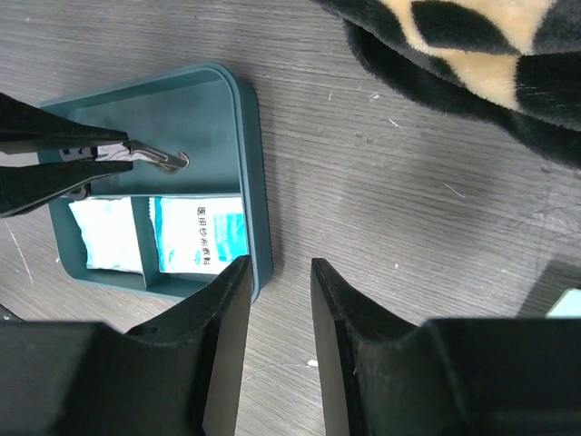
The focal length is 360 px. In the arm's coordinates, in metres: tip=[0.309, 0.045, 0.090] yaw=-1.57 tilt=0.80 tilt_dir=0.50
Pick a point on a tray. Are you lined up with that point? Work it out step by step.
Tray: at (196, 109)
Going straight down, the gripper lands at: (340, 229)
Gap right in the image ≈ -0.106 m
Gap up in the image ≈ 0.076 m
Image right, in the arm's axes = (cos(yaw), sin(yaw)) = (cos(-1.57), sin(-1.57)) = (0.001, -1.000)
Image up, in the arm's axes = (-sin(yaw), cos(yaw)) = (1.000, 0.001)
Move = gap right × image right + gap up × image up = -0.106 × (0.001, -1.000) + 0.076 × (1.000, 0.001) = (0.076, 0.106) m
Target = tip + move = (0.309, 0.045) + (0.076, 0.106) = (0.385, 0.151) m
Distance to move = √(0.076² + 0.106²) = 0.130 m
Lined up (within 0.02 m)? 0.130 ≥ 0.02, so no
